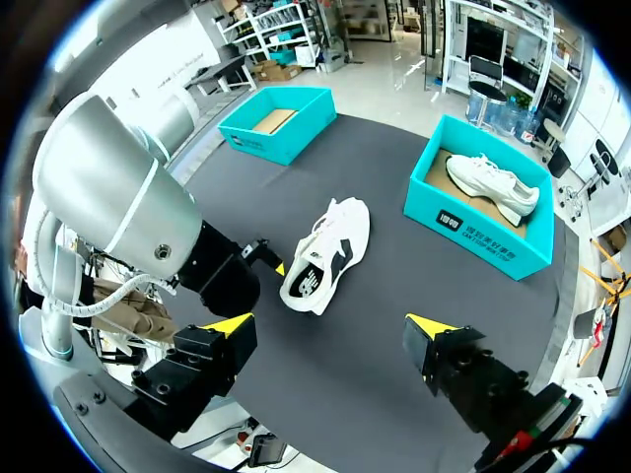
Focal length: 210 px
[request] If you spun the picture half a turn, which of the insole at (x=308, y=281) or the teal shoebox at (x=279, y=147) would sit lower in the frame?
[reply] the teal shoebox
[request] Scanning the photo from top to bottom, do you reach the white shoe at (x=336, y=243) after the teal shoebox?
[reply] yes
